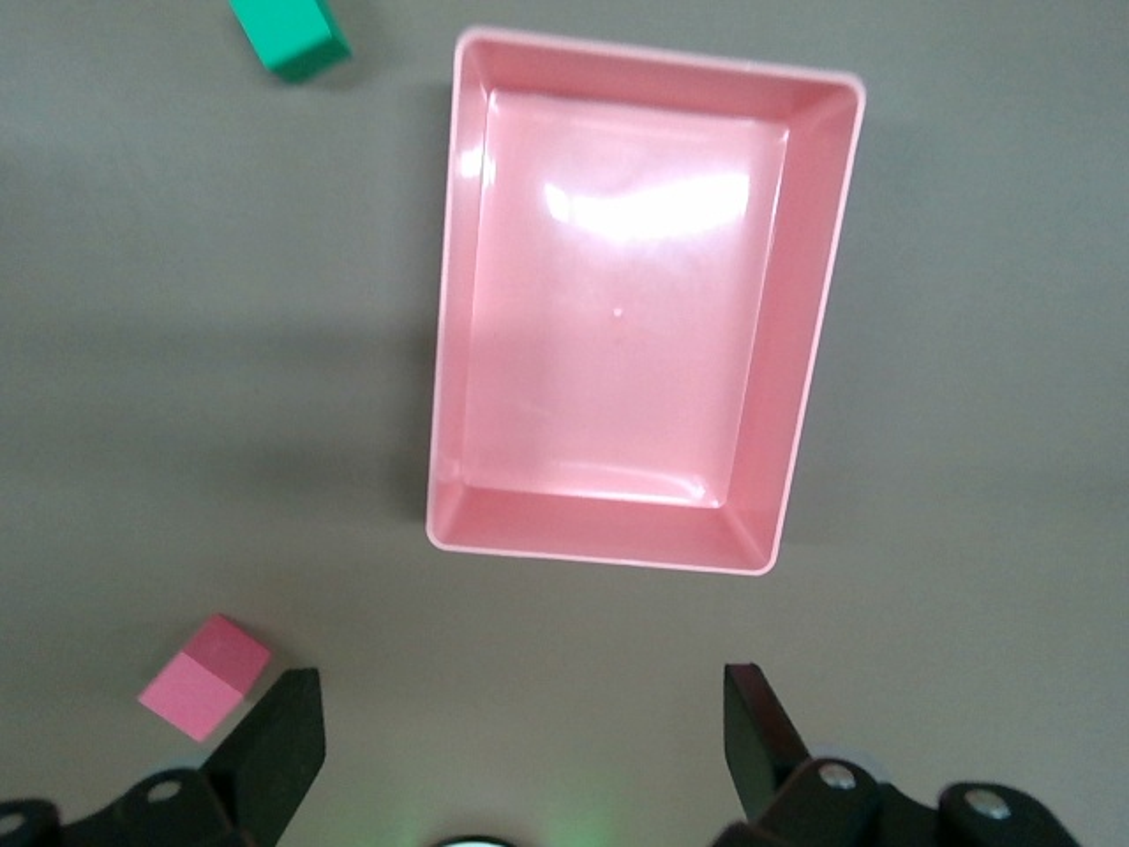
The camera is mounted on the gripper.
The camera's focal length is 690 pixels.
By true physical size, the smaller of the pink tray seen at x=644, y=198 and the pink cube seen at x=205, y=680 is the pink cube.
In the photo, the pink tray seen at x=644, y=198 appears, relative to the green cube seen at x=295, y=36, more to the right.
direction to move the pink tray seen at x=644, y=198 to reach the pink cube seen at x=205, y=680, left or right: left
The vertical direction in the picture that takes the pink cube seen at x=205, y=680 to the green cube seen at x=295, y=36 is up.
